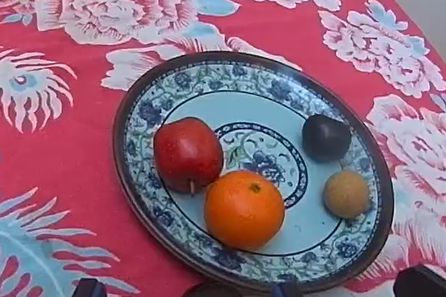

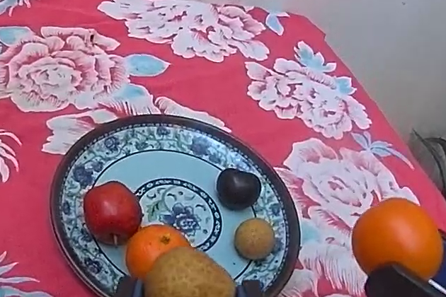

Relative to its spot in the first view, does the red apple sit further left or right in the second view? left
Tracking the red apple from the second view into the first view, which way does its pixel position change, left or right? right
